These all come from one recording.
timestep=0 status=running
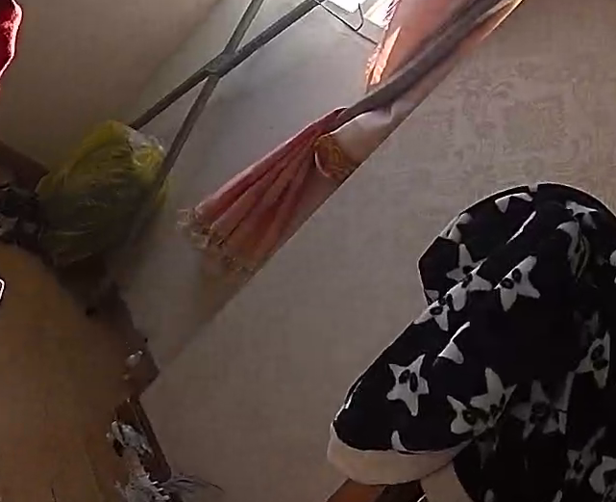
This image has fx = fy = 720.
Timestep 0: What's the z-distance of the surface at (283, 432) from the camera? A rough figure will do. 131 cm or so.
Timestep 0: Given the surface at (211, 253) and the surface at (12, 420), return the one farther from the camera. The more distant is the surface at (211, 253).
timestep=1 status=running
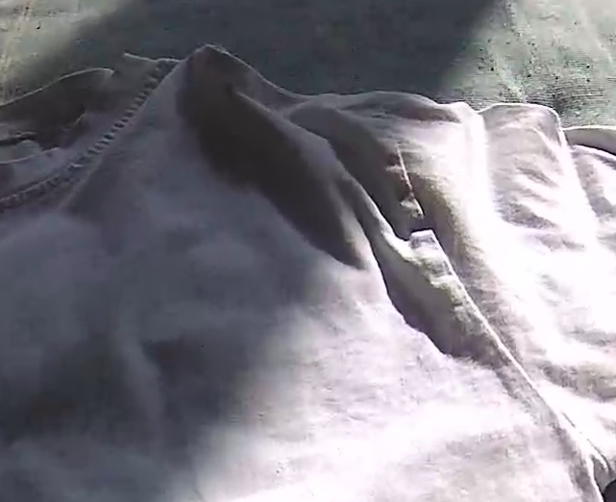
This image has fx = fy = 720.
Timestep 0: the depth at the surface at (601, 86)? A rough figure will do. Roughly 125 cm.
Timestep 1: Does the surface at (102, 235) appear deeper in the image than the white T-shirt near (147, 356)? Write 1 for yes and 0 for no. 1
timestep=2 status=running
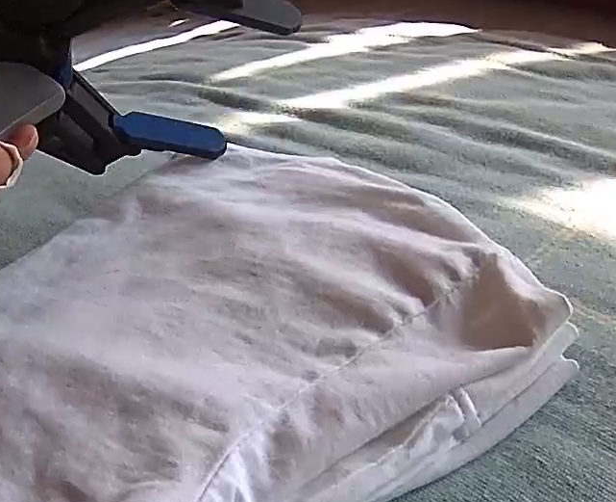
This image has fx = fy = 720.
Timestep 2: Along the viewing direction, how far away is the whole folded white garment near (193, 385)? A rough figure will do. Close to 23 cm.
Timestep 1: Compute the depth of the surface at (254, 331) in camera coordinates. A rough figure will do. The depth is 23 cm.
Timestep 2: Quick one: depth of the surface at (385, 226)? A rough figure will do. I'd estimate 30 cm.
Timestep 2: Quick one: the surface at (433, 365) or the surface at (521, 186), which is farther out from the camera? Farther: the surface at (521, 186)
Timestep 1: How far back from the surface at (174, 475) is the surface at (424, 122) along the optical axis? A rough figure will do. Estimated 9 cm.
